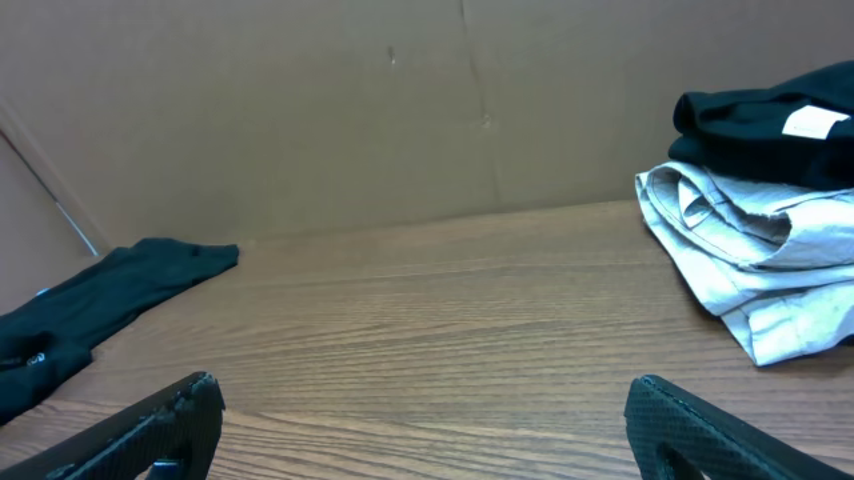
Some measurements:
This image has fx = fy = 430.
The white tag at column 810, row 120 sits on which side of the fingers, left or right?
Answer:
Should be right.
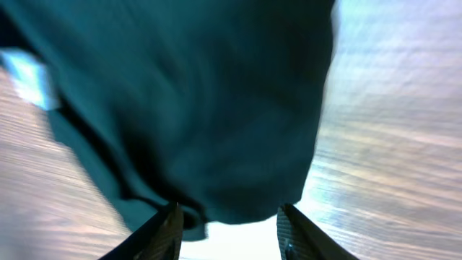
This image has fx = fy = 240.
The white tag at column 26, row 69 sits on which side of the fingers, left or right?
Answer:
Should be left.
